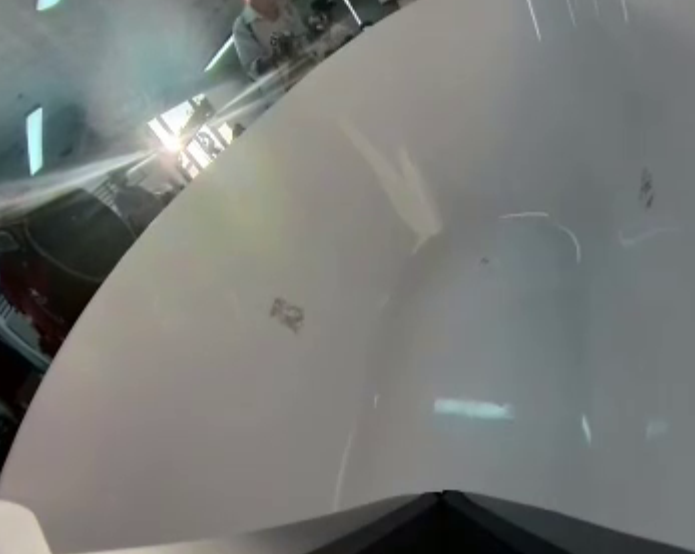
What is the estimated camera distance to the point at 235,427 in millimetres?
393

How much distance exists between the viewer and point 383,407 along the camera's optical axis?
1.551ft

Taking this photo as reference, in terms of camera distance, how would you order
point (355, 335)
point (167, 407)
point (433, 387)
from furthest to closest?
point (355, 335) > point (433, 387) > point (167, 407)

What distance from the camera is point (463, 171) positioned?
2.126ft

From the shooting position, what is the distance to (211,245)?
0.469m

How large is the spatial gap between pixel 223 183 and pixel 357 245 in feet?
0.890

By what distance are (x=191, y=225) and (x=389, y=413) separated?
0.421 m

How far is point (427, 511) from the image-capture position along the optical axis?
7.3 cm

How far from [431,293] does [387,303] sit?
0.096m

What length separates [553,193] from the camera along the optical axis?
0.517 metres

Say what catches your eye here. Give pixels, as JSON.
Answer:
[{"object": "bare bathtub wall", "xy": [609, 283]}]

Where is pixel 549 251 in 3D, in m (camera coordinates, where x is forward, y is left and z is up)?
(0.468, -0.356, 0.063)

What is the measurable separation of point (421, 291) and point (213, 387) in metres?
0.420

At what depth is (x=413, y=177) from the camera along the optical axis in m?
0.700

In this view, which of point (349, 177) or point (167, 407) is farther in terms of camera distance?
point (349, 177)

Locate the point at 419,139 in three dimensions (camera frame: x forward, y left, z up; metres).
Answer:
(0.671, -0.148, 0.320)

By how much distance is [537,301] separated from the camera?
1.356ft
